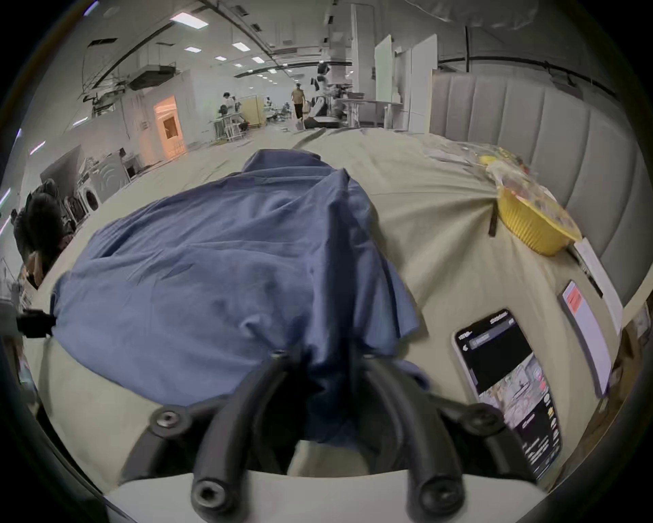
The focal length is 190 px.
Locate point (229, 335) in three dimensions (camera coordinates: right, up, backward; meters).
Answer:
(-0.063, -0.048, -0.109)

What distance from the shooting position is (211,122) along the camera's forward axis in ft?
14.296

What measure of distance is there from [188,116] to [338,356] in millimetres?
7480

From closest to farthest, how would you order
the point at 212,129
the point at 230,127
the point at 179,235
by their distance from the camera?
the point at 179,235 < the point at 230,127 < the point at 212,129

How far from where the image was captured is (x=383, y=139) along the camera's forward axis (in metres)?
0.523

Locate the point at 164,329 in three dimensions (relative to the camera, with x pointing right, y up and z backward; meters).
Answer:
(-0.127, -0.053, -0.109)

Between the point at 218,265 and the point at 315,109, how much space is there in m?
4.188

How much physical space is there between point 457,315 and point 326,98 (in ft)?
13.857

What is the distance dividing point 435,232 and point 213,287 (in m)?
0.214

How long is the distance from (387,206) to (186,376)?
252mm

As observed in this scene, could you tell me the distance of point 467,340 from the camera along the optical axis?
99 mm

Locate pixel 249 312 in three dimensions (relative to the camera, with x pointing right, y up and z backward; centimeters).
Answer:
(-5.1, -3.3, -11.8)

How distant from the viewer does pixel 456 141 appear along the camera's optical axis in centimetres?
59.7

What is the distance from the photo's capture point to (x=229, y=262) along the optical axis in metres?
0.148

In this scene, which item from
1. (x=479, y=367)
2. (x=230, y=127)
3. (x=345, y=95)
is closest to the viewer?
(x=479, y=367)

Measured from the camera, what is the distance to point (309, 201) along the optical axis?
0.621ft

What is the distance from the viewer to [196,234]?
0.187m

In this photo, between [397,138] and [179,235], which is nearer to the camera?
[179,235]

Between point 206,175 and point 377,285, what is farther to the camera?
point 206,175

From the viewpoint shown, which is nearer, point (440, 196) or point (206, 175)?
point (440, 196)

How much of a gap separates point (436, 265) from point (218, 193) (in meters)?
0.300

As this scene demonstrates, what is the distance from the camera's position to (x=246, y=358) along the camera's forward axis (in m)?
0.099

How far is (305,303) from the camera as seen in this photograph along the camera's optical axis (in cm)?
11.9
